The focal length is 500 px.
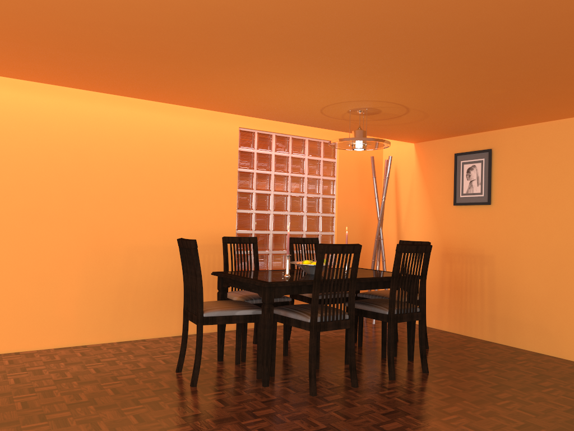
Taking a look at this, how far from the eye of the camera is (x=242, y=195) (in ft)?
14.0

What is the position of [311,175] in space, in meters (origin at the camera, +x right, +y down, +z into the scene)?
(0.23, -0.37, 4.65)

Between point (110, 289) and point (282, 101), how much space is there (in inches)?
72.7

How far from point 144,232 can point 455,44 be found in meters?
2.57

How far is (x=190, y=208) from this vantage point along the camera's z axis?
398 cm

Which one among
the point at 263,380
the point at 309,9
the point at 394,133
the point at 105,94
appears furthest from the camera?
the point at 394,133

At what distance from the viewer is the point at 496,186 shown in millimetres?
4026

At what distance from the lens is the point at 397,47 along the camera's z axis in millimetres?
2263

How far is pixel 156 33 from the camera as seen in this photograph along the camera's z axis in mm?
2174

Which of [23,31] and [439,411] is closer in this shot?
[23,31]

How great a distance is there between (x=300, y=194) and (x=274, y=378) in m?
2.06

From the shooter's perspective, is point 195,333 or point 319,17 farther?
point 195,333

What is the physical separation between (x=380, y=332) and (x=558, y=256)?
4.96 feet

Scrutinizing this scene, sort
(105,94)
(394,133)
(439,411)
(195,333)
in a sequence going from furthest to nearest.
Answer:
(394,133) > (195,333) > (105,94) > (439,411)

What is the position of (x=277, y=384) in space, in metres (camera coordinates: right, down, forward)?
(-0.05, 0.95, 2.78)

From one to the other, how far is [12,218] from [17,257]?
0.27 meters

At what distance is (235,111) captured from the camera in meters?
3.65

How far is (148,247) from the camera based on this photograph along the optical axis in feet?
12.5

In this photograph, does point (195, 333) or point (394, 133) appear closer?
point (195, 333)

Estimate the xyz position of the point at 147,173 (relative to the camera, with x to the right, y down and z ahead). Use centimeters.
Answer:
(-106, -32, 379)

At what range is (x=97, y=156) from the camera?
141 inches

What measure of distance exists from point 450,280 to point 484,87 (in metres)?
2.03

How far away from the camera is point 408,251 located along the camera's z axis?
9.73ft
